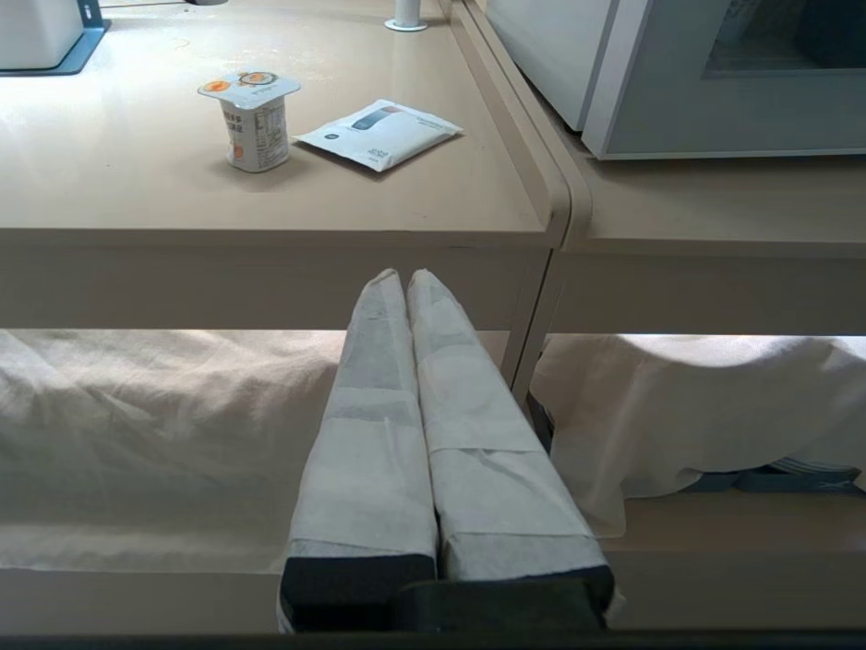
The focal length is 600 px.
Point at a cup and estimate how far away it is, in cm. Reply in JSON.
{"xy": [251, 119], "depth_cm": 45.2}
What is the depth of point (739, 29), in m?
0.450
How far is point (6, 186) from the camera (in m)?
0.460
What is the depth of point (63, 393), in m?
0.730
